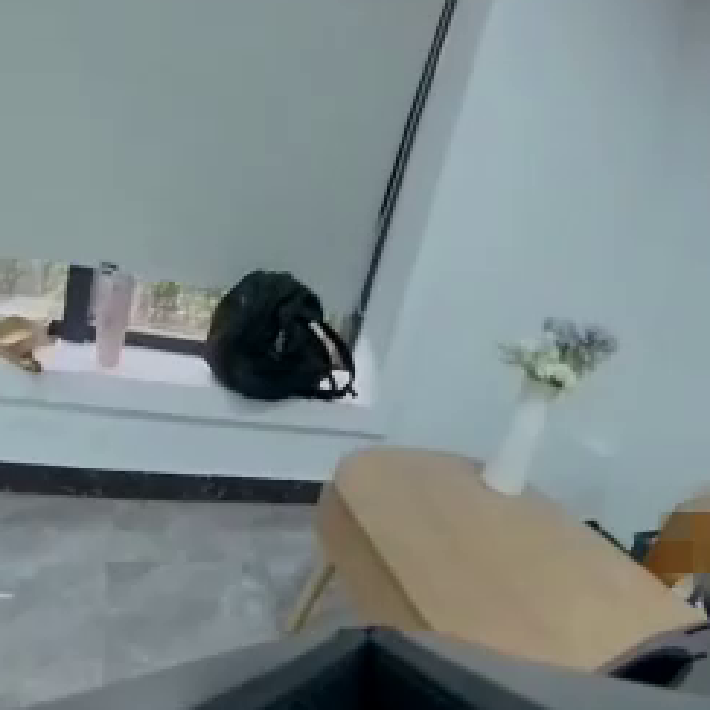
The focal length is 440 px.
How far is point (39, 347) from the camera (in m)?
1.016
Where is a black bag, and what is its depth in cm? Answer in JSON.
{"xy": [277, 338], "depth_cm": 108.9}
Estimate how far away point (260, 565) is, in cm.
111.5
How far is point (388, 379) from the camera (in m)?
1.381
